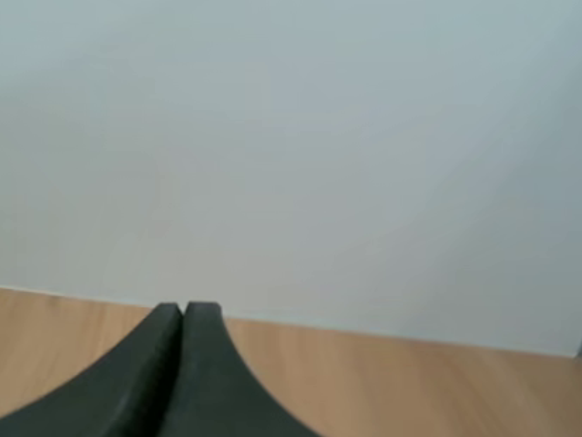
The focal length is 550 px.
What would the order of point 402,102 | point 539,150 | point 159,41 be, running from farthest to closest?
point 539,150, point 402,102, point 159,41

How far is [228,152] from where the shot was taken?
1.546ft

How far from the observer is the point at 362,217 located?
1.685 ft

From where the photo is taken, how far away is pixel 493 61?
18.46 inches

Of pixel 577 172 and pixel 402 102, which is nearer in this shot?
pixel 402 102

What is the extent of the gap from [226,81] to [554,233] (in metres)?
0.35

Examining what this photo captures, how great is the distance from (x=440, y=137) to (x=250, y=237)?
7.59 inches

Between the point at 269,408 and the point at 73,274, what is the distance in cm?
47.2

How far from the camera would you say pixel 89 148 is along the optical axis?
454 mm

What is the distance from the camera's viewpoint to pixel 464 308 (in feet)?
1.87

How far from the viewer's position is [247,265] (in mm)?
519

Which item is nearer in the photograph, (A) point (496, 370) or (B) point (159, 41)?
(B) point (159, 41)

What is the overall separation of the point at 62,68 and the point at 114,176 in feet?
0.33

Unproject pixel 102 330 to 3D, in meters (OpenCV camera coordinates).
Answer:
(-0.166, 0.098, 0.476)

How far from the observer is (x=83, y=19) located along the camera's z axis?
1.341 feet

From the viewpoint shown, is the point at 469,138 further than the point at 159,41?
Yes

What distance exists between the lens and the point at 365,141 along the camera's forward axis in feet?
1.59

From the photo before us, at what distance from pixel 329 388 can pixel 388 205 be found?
170 mm

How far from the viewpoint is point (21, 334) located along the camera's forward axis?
0.45 meters

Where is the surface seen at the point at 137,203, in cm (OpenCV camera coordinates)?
(-13.7, -1.3, 48.0)

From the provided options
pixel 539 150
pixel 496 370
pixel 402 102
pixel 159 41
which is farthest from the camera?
pixel 496 370

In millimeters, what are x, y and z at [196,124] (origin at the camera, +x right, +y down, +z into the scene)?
(-81, -80, 457)

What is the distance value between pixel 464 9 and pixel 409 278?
252 millimetres
